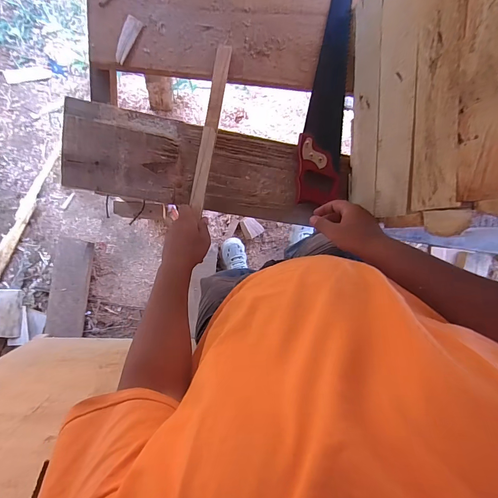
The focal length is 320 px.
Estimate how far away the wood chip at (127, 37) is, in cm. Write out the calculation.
Edges: (138, 19), (116, 63)
Actual size ≈ 8.7 cm
Apparent size = √((138 − 116)² + (63 − 19)²) = 49 px
Distance = focal length × actual size / apparent size = 320 × 8.7 / 49 = 56.8 cm
